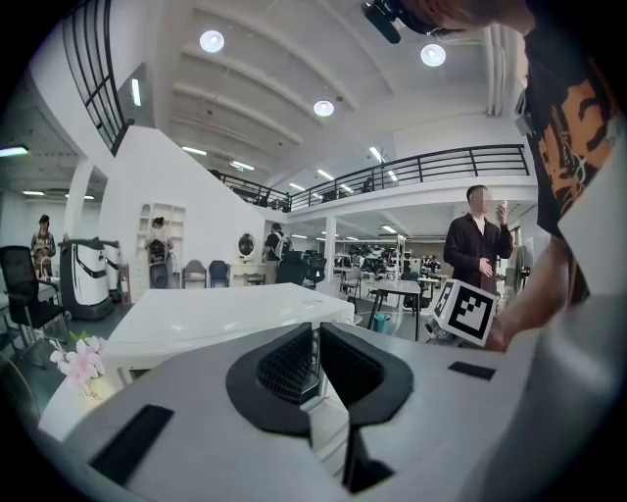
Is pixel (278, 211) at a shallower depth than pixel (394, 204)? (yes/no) No
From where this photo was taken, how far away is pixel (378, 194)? 3.25 metres
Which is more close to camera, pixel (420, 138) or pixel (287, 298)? Pixel (287, 298)
